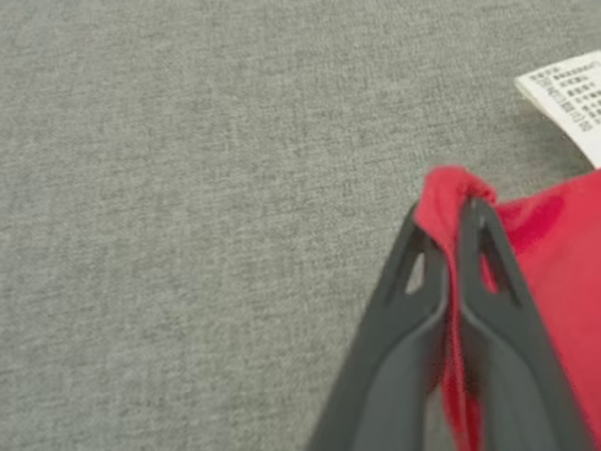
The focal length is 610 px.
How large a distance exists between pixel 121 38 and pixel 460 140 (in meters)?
0.12

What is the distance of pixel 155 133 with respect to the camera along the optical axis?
0.17 metres

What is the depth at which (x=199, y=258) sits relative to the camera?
14.8 centimetres

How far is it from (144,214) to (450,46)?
0.308 feet

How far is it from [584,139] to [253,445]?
3.94 inches

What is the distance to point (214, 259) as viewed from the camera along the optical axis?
0.15 meters

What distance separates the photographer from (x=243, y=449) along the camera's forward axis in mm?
124

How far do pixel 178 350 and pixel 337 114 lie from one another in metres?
0.07

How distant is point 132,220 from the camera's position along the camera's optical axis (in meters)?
0.16

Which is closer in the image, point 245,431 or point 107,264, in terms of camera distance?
point 245,431

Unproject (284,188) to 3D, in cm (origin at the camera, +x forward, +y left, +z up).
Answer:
(15.2, 0.3, 0.9)

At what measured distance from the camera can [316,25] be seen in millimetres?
183

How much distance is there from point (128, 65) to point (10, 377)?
93 mm

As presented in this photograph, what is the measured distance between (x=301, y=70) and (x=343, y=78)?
0.51 inches

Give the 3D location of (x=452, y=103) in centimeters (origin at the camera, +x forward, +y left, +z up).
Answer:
(15.5, -4.0, 3.3)

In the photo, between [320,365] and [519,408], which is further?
[320,365]

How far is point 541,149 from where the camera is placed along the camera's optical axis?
142mm

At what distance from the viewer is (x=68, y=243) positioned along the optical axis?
0.16 meters

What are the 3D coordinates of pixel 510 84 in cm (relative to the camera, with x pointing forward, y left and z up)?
(15.3, -5.6, 3.8)

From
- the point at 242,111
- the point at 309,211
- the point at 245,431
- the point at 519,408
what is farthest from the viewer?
the point at 242,111

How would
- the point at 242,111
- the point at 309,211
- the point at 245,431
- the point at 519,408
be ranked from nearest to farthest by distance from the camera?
the point at 519,408, the point at 245,431, the point at 309,211, the point at 242,111

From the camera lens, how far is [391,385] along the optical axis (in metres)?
0.07

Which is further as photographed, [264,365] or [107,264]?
[107,264]
